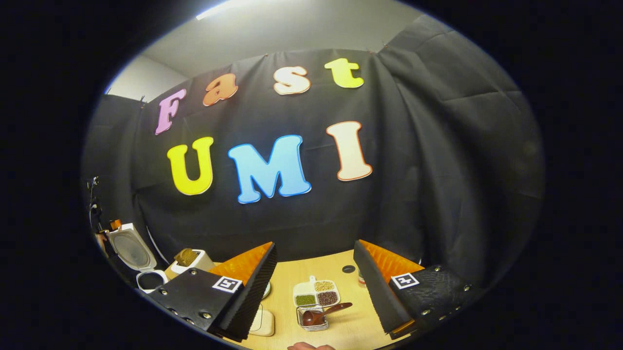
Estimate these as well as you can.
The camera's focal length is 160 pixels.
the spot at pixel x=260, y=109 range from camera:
66 centimetres
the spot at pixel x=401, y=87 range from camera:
65 centimetres
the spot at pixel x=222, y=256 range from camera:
65 centimetres
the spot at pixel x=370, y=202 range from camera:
71 centimetres
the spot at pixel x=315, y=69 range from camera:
70 centimetres
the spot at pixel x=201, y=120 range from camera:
61 centimetres
